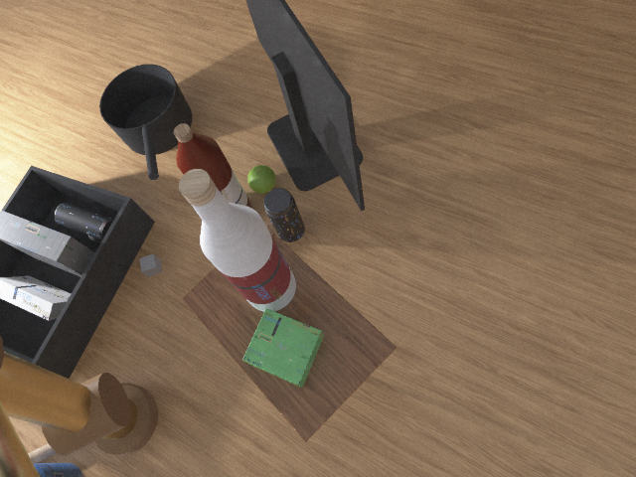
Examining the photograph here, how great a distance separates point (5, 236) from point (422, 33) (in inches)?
43.16

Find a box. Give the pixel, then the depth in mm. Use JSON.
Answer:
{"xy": [42, 242], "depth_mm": 981}

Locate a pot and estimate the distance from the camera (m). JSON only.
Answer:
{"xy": [141, 106], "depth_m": 1.300}

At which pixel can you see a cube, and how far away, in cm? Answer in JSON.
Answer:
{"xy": [150, 265], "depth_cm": 106.3}

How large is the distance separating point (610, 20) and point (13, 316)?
155.9 cm

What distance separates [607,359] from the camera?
894mm

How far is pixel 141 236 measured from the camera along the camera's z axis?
1.115 meters

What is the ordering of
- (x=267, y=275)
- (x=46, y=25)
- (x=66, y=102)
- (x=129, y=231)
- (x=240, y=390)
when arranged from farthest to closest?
(x=46, y=25) → (x=66, y=102) → (x=129, y=231) → (x=240, y=390) → (x=267, y=275)

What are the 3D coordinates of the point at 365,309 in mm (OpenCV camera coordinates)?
(94, 143, 990)

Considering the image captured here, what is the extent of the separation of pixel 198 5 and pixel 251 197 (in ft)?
2.291

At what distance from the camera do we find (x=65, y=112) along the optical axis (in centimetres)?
134.1

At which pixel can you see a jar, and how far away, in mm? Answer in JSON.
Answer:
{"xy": [284, 215], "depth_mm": 960}

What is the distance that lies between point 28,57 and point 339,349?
1.420m

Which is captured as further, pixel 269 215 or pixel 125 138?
pixel 125 138

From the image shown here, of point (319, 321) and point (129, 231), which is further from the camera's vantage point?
point (129, 231)

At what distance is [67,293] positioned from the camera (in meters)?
1.075

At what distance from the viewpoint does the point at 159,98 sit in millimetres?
1302

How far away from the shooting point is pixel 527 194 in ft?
3.417

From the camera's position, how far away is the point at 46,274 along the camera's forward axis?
113.0 cm

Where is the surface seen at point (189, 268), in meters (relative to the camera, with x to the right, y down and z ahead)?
(-0.291, 0.069, 1.084)

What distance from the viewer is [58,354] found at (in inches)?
38.04
